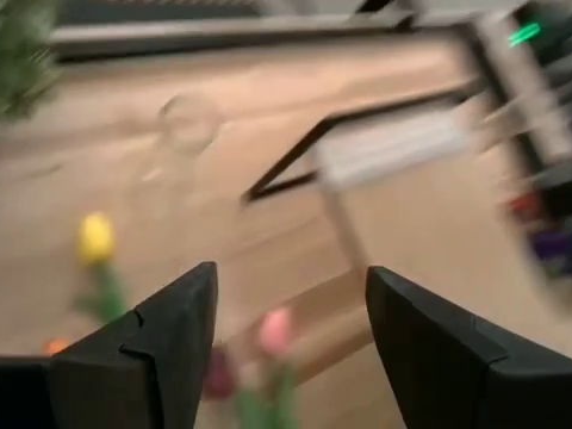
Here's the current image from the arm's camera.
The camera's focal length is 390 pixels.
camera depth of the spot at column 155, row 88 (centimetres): 43
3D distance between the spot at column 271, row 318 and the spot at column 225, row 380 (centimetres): 8
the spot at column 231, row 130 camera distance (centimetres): 46
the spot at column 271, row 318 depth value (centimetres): 40
